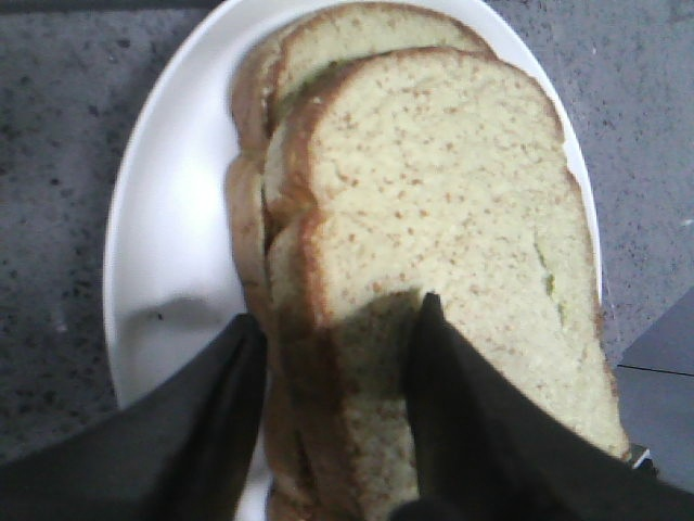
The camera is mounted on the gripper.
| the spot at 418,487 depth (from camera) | 119 millimeters |
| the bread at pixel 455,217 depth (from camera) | 141 millimeters |
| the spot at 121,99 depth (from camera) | 130 millimeters |
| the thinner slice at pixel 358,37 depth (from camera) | 146 millimeters |
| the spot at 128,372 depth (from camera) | 113 millimeters |
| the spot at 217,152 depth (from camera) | 136 millimeters |
